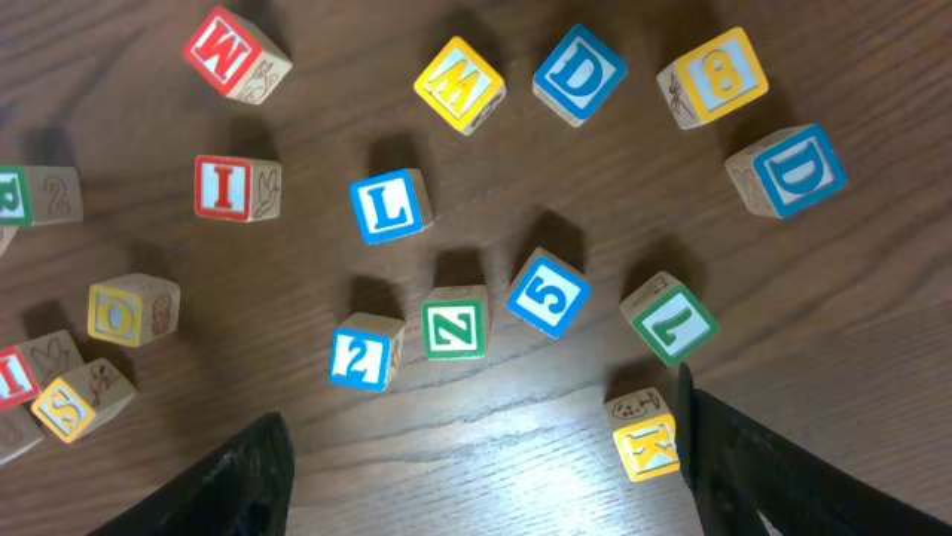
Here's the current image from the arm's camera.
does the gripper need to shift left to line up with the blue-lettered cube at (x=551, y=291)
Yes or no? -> No.
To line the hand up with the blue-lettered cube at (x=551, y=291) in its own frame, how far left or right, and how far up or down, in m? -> Right: 0.037 m; down: 0.033 m.
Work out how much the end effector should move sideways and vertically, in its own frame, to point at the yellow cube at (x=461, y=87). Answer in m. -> Left: 0.005 m; up: 0.054 m.
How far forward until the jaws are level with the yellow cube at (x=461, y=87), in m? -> 0.155 m.
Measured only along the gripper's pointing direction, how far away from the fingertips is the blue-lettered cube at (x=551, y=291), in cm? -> 12.8 cm.
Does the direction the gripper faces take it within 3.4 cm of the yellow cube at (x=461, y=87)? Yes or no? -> No.
